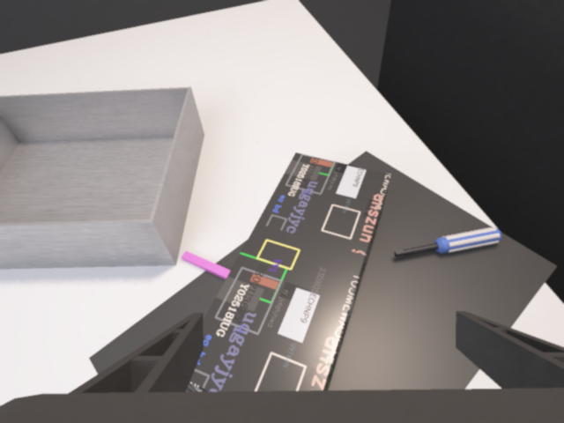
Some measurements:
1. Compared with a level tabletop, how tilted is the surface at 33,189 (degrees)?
0°
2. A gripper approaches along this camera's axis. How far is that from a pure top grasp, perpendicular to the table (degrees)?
39°
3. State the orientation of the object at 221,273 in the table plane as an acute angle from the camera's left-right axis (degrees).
27°
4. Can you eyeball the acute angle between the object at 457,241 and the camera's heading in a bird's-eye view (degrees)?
84°
